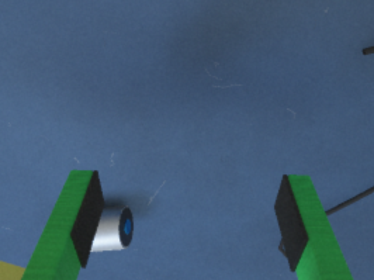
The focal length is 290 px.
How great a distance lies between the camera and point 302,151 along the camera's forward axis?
21.0cm

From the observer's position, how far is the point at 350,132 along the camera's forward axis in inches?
7.74

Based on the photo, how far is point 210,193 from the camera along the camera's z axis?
0.813 ft

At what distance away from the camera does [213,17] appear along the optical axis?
0.147 meters

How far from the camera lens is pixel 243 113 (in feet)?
0.622
